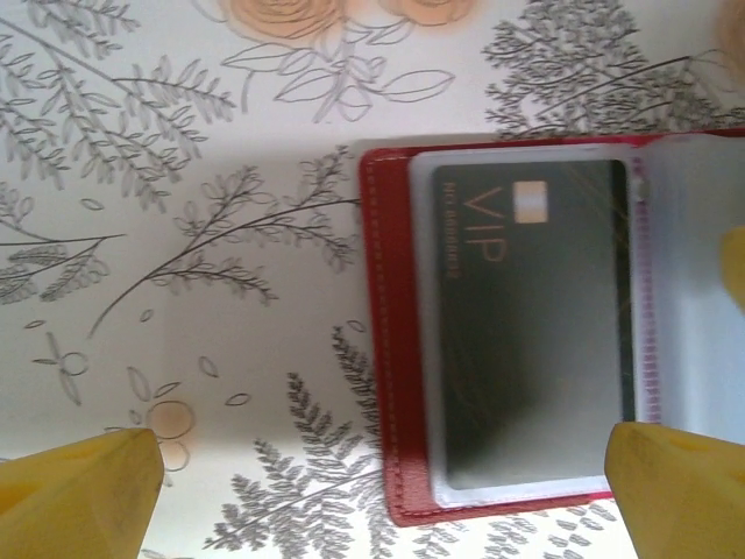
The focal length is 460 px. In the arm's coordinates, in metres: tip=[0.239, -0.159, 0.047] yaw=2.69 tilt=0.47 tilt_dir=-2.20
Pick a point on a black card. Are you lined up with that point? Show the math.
Black card: pixel (531, 326)
Going straight down, the gripper lands at: (373, 404)
Offset right in the image ≈ 0.042 m
Offset up in the image ≈ 0.021 m
Image right, in the arm's axes = (cos(yaw), sin(yaw)) = (cos(2.69), sin(2.69)) = (-0.900, 0.436)
Image up, in the arm's axes = (-sin(yaw), cos(yaw)) = (-0.436, -0.900)
Move = offset right × image right + offset up × image up = 0.042 × (-0.900, 0.436) + 0.021 × (-0.436, -0.900) = (-0.047, -0.001) m
New position = tip + move = (0.239, -0.159) + (-0.047, -0.001) = (0.192, -0.160) m
Length of the move = √((-0.047)² + (-0.001)²) = 0.047 m
Lined up (within 0.02 m)? 0.047 ≥ 0.02, so no
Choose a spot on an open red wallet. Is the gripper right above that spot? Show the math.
Open red wallet: pixel (390, 349)
Going straight down, the gripper lands at: (373, 404)
Offset right in the image ≈ 0.005 m
Offset up in the image ≈ 0.015 m
Image right, in the arm's axes = (cos(yaw), sin(yaw)) = (cos(2.69), sin(2.69)) = (-0.900, 0.436)
Image up, in the arm's axes = (-sin(yaw), cos(yaw)) = (-0.436, -0.900)
Move = offset right × image right + offset up × image up = 0.005 × (-0.900, 0.436) + 0.015 × (-0.436, -0.900) = (-0.011, -0.011) m
New position = tip + move = (0.239, -0.159) + (-0.011, -0.011) = (0.228, -0.170) m
Length of the move = √((-0.011)² + (-0.011)²) = 0.016 m
Lined up (within 0.02 m)? 0.016 < 0.02, so yes
